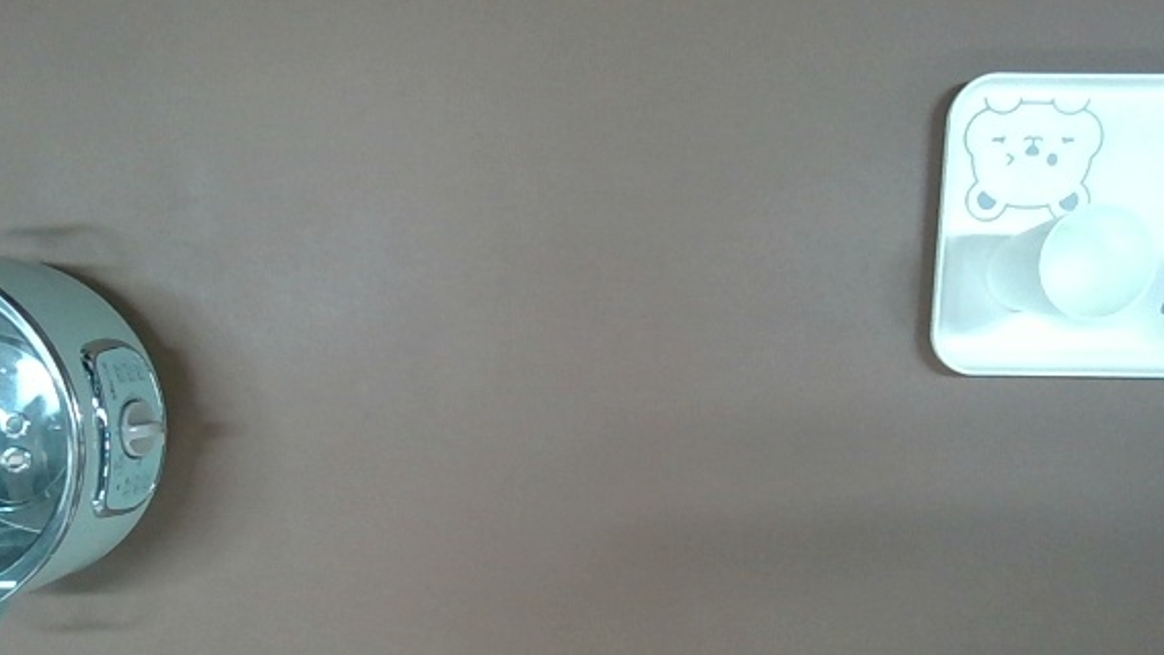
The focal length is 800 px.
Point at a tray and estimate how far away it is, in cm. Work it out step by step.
Position in the image: (1000, 341)
Edge pixels: (1045, 375), (1049, 75)
Apparent size = sqrt((1049 - 1045)**2 + (375 - 75)**2) = 300 px
Actual size ~ 22.1 cm
Distance from the camera = focal length * actual size / apparent size = 800 * 22.1 / 300 = 58.9 cm
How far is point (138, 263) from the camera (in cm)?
61.9
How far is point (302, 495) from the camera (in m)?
0.640
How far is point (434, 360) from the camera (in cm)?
62.4
